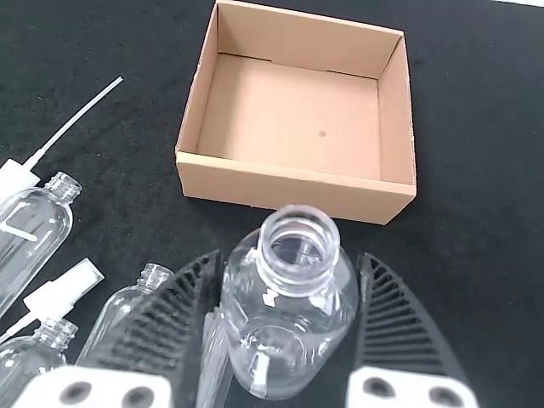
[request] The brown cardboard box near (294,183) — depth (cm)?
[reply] 23.6 centimeters.
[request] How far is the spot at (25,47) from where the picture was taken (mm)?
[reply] Roughly 326 millimeters.
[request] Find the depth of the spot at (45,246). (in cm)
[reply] It's about 24.2 centimeters away.
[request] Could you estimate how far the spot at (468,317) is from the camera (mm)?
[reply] Somewhere near 262 millimeters.
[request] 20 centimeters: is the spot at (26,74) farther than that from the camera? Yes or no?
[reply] yes
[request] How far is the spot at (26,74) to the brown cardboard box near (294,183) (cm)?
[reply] It comes to 24.5 centimeters.
